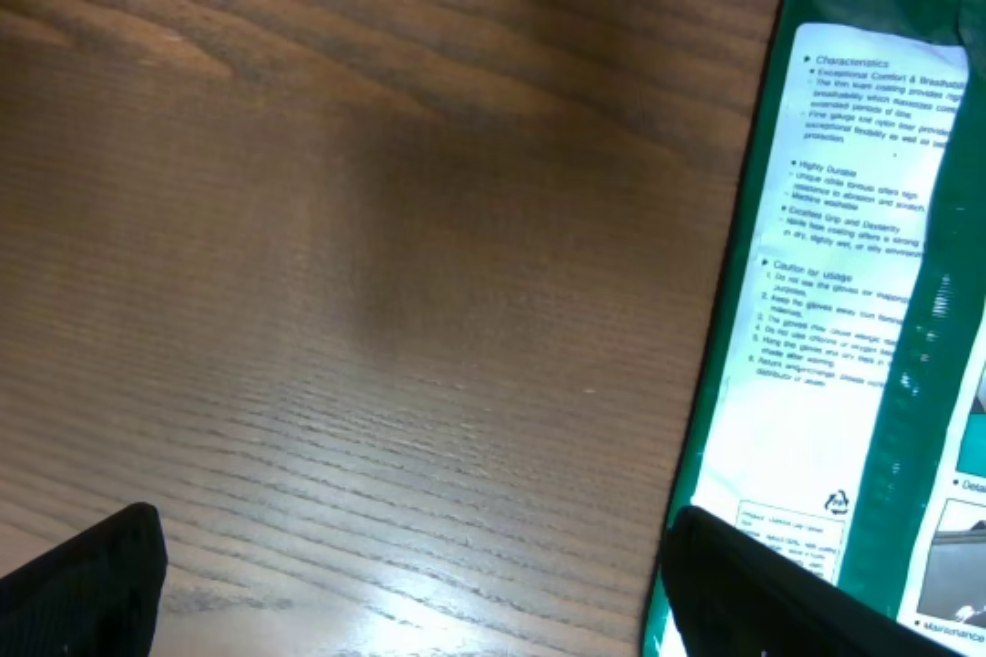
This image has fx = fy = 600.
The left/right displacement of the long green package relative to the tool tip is 139 millimetres to the right.
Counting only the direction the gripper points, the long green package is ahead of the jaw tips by 82 millimetres.
